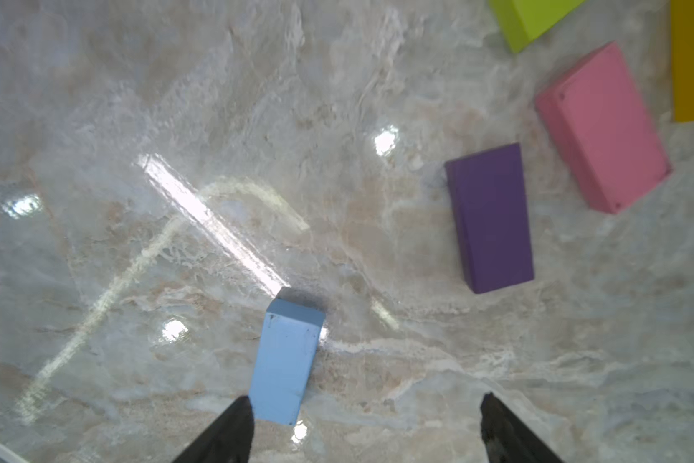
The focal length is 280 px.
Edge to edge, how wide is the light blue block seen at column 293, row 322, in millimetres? About 28mm.
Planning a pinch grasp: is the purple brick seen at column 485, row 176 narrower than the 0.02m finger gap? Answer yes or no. No
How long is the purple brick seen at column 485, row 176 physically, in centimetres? around 6.2cm
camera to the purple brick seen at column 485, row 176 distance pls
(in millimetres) I'd estimate 126mm.
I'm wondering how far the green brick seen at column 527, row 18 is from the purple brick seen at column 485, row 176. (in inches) Around 2.3in.
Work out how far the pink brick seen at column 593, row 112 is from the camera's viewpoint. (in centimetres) It's roughly 12.1cm from the lens.
